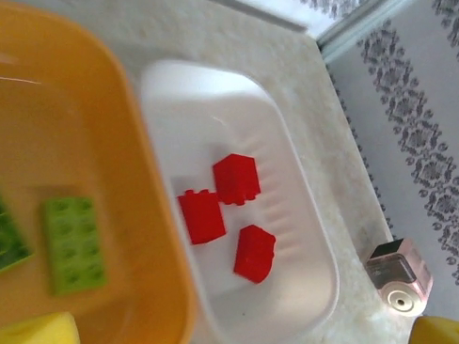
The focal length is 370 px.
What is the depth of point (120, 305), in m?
0.269
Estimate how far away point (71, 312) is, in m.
0.247
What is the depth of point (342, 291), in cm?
45.5
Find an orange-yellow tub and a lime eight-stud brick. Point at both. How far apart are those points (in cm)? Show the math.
Orange-yellow tub: pixel (42, 113), depth ≈ 27.8 cm
Lime eight-stud brick: pixel (71, 230), depth ≈ 24.3 cm
Difference across the image ≈ 9.4 cm
Depth difference = 27.8 - 24.3 = 3.5 cm
Total distance = sqrt(difference across the image^2 + depth difference^2) = sqrt(9.4^2 + 3.5^2) = 10.0 cm
